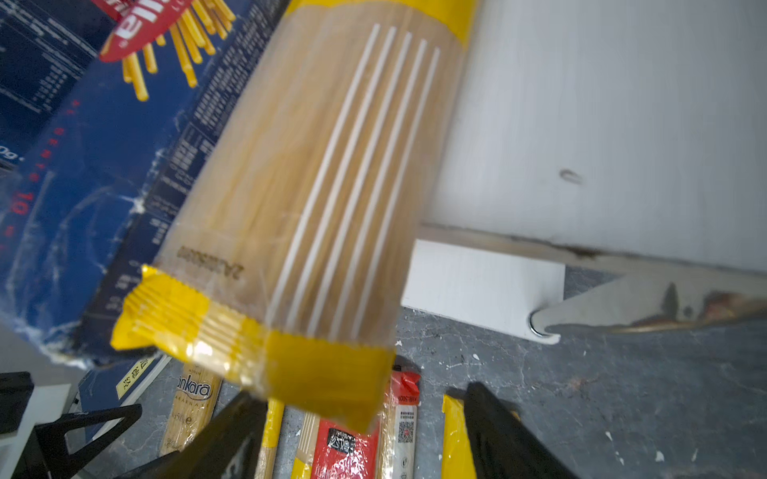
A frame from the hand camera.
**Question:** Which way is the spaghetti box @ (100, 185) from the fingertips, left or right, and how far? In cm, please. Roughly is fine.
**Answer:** About 8 cm to the left, I think.

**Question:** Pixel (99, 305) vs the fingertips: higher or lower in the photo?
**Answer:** Pixel (99, 305) is higher in the photo.

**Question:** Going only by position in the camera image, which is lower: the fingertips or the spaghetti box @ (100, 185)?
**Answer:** In the camera image, the fingertips appear lower than the spaghetti box @ (100, 185).

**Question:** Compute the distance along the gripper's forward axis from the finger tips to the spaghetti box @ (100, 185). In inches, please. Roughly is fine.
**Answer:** About 1 in along the axis.

